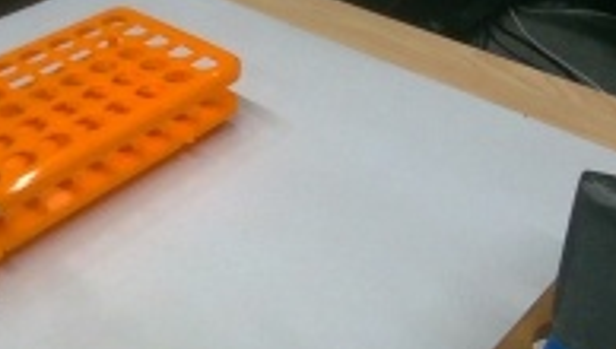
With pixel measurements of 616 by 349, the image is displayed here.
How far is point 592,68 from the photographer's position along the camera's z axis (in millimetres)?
1833

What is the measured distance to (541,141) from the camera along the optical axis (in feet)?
1.490

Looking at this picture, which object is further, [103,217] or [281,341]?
[103,217]

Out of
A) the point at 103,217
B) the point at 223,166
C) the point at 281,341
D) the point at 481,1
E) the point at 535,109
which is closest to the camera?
the point at 281,341

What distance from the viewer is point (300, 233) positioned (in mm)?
377

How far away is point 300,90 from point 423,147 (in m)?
0.099

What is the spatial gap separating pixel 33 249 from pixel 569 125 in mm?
366

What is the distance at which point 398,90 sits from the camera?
1.623 ft

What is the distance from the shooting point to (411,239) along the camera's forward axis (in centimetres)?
37.8

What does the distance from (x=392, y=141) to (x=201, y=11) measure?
232 millimetres

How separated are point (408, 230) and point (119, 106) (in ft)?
0.573

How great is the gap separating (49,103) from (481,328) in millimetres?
257

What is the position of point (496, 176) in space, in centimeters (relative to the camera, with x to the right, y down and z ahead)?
(10.8, 0.1, 42.5)

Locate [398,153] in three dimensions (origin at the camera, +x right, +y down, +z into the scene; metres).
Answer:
(0.053, -0.013, 0.437)

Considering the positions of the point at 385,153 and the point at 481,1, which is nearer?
the point at 385,153

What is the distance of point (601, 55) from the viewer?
1880mm

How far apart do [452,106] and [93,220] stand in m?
0.251

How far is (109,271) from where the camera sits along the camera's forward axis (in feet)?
1.134

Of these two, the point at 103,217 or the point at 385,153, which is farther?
the point at 385,153

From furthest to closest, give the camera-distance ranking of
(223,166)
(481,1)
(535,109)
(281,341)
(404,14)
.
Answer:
1. (481,1)
2. (404,14)
3. (535,109)
4. (223,166)
5. (281,341)

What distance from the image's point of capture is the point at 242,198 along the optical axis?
398 millimetres

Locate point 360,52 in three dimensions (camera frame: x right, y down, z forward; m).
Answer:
(0.038, -0.093, 0.536)

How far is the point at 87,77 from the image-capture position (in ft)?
1.318
